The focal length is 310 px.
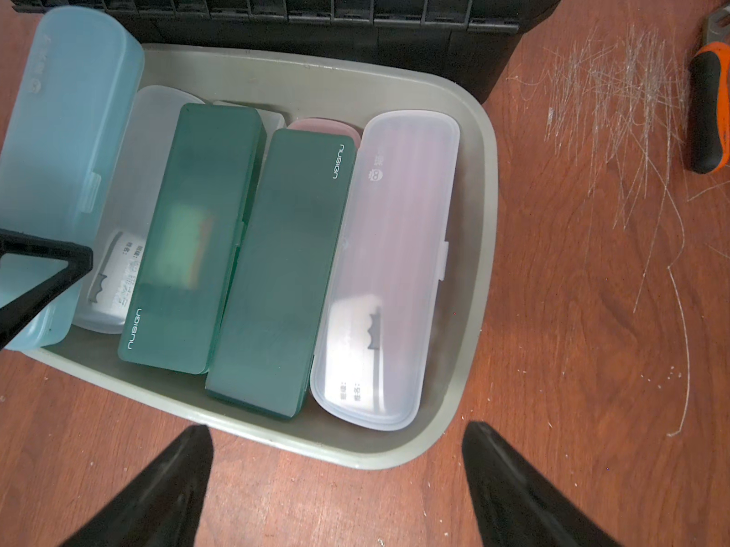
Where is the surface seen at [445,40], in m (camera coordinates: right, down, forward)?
(0.054, -0.147, 0.211)

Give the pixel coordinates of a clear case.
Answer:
[390, 265]

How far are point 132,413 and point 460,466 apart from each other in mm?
272

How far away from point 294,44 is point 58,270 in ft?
0.730

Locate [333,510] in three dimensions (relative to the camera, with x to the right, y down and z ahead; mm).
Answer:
(-25, 167, 232)

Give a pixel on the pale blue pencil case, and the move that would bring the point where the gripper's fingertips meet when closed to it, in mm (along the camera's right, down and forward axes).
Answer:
(58,142), offset (-192, -129, 87)

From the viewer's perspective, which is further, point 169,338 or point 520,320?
point 520,320

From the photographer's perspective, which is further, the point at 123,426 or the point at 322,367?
the point at 123,426

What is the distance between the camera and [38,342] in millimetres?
192

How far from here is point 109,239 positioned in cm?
25.6

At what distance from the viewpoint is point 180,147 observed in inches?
9.45

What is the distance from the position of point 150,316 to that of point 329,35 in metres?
0.229

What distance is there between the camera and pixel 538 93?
29.7 cm

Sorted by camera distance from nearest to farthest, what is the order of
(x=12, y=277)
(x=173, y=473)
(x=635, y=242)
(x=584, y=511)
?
(x=173, y=473) → (x=12, y=277) → (x=584, y=511) → (x=635, y=242)

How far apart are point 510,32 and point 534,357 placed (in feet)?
0.695

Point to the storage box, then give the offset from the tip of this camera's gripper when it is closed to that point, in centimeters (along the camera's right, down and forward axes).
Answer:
(487,213), offset (8.5, -8.7, 11.1)

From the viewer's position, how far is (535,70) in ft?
0.988

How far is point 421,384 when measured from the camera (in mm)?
196

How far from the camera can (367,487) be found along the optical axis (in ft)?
0.770

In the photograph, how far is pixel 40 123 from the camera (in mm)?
182
